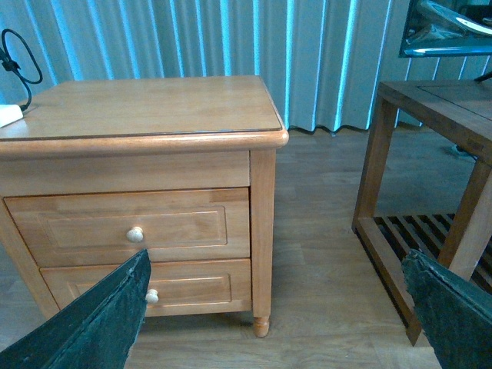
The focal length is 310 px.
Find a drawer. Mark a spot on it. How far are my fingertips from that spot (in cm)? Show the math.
Where the fingertips would meet: at (270, 257), depth ≈ 10.0 cm
Drawer: at (201, 224), depth ≈ 50.0 cm
Ahead = object depth - fingertip depth = 50.0 - 10.0 = 40.0 cm
Right of the fingertips ≈ -8.2 cm
Down from the fingertips ≈ 3.7 cm
Distance = √(ahead² + right² + down²) = √(40.0² + (-8.2)² + 3.7²) = 41.0 cm
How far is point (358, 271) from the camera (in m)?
0.839
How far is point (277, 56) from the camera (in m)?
1.494
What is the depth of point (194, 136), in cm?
41.9
